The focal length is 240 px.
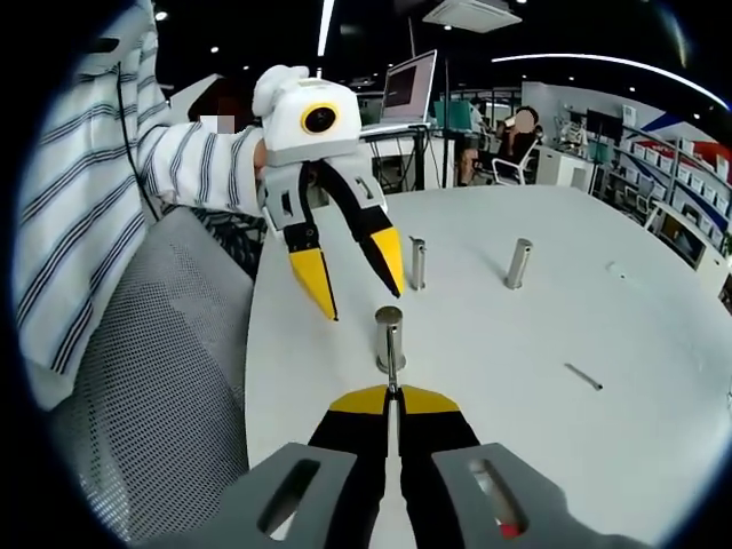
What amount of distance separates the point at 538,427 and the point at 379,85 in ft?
18.84

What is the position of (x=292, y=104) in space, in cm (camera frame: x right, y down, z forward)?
(-5.8, -11.4, 11.9)

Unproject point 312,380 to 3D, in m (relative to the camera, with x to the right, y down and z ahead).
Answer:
(-0.062, 0.090, 0.198)

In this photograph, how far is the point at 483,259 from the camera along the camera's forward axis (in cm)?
33.5

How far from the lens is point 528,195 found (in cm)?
59.9

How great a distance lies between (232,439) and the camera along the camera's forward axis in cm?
15.9

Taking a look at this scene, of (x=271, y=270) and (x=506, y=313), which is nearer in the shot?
(x=506, y=313)

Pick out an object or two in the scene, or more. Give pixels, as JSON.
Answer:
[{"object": "upright metal pin", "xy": [389, 332]}]

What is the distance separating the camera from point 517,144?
180.1 cm

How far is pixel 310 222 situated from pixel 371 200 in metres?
0.05

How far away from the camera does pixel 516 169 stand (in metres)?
1.86

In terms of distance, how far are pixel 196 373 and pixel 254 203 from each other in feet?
0.60

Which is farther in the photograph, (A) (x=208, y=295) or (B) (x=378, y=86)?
(B) (x=378, y=86)

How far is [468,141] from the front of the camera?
2032 millimetres

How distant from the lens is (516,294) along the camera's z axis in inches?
10.66

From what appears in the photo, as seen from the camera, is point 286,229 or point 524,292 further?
point 524,292

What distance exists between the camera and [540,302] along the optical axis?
255 mm

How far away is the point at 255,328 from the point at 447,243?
30.5cm
